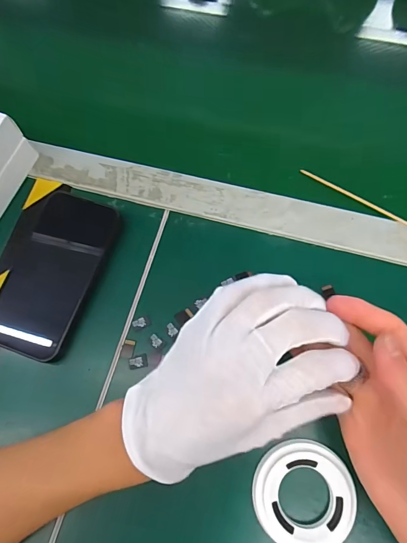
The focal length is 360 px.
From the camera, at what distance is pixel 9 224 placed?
0.356 meters

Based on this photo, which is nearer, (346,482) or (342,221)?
(346,482)

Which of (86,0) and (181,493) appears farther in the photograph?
(86,0)

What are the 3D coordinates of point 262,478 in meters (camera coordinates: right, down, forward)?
(0.043, 0.151, 0.258)

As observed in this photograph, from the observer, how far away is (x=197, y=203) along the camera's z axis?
34.5cm

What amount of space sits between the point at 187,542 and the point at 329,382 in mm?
332

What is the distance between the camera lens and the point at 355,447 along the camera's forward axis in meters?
0.225

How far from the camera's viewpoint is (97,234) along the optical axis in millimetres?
329

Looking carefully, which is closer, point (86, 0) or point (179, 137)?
point (86, 0)

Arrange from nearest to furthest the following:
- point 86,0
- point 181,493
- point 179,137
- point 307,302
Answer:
point 307,302
point 181,493
point 86,0
point 179,137

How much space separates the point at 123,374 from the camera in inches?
11.75

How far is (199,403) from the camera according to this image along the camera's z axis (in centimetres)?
20.6

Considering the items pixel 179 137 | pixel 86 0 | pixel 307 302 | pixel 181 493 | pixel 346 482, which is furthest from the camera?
pixel 179 137

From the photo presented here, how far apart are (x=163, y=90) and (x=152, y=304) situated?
712mm

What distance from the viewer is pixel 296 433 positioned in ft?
0.911

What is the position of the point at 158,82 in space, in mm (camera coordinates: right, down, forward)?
(-105, -437, 844)

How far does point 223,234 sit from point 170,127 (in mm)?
670

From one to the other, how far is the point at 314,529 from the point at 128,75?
0.869 metres

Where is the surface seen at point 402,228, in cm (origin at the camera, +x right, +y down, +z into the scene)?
(17.8, -3.9, 32.2)

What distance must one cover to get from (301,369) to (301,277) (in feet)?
0.490

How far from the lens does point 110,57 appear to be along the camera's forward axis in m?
0.774

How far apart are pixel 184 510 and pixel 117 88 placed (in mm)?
808

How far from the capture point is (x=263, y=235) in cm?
33.1
